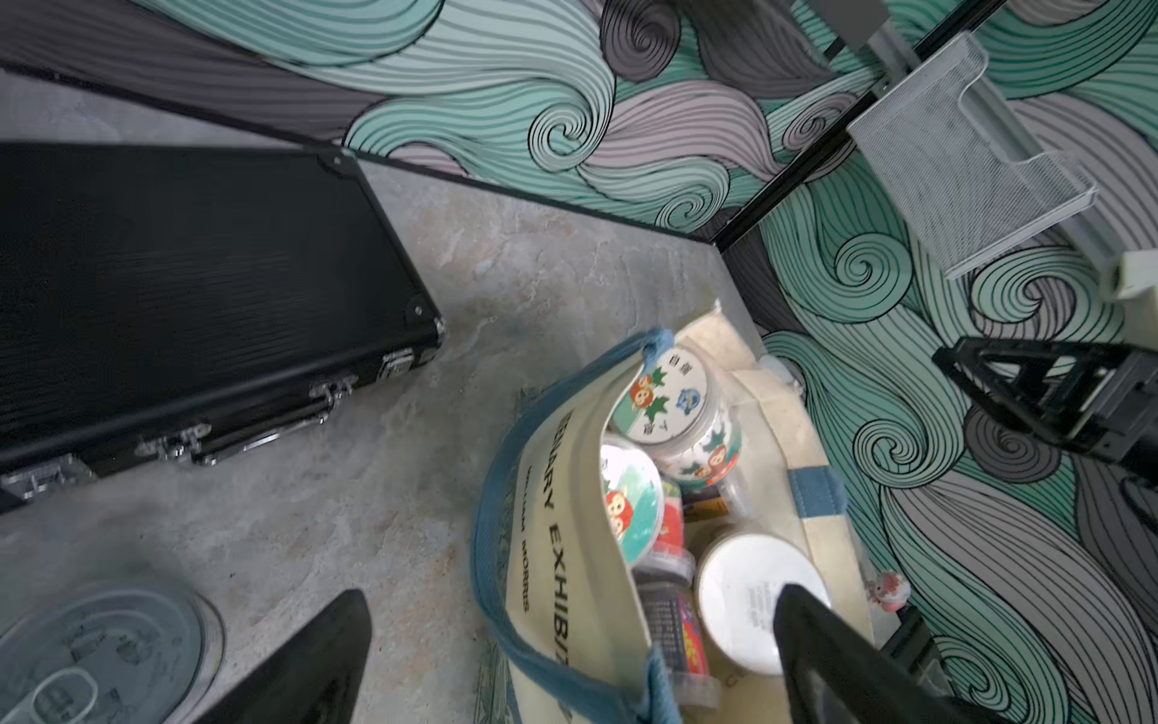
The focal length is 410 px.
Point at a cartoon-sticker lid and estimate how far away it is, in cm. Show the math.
Pixel: (633, 484)
Edge pixels: (623, 438), (645, 554)
Size in the image = √((645 − 623)² + (554 − 438)²) = 118 px
Real size ≈ 7.2 cm
Distance = focal length × real size ÷ size in the image = 410 × 7.2 ÷ 118 = 25.0 cm
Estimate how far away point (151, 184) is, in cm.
29.0
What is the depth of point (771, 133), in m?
0.704
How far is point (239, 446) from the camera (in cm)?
29.2
